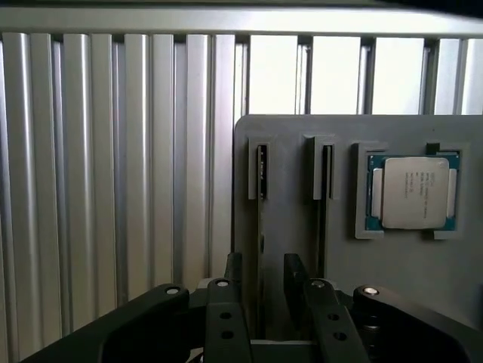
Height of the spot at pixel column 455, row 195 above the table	18 mm
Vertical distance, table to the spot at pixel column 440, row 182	22 mm
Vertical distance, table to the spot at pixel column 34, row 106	0 mm
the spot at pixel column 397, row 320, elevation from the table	108 mm
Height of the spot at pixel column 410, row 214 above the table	22 mm
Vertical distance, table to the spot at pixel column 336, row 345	128 mm
